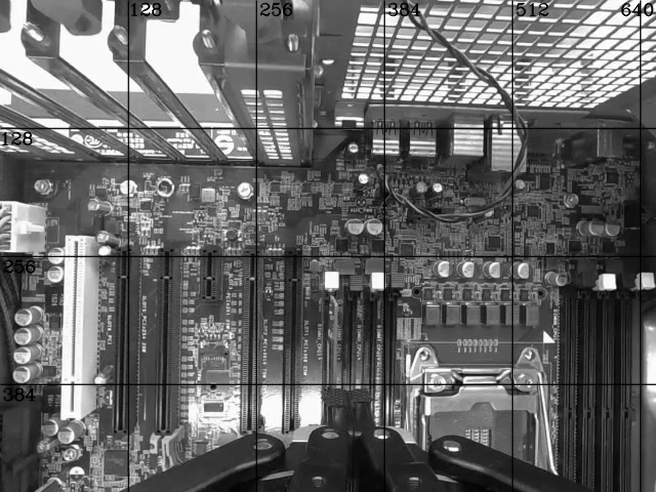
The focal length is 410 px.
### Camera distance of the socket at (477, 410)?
20.7 centimetres

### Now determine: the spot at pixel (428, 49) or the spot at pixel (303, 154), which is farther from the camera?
the spot at pixel (303, 154)

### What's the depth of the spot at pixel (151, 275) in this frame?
20.4 centimetres

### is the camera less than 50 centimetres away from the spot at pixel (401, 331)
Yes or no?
yes

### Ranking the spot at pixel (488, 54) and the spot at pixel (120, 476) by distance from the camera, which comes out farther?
the spot at pixel (120, 476)

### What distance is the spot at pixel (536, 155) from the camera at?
21.0 centimetres

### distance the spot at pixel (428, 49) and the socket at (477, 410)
17.3 centimetres

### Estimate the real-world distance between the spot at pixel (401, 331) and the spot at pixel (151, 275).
13.1 centimetres

